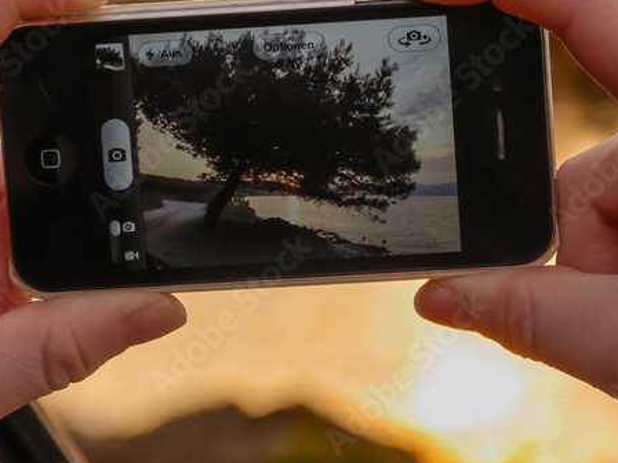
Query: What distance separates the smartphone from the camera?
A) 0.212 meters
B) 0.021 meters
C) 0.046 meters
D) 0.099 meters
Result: A
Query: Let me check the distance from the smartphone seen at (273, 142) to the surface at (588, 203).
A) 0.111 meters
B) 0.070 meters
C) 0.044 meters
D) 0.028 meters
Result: B
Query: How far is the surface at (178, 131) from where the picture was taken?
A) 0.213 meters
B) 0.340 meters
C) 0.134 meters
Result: A
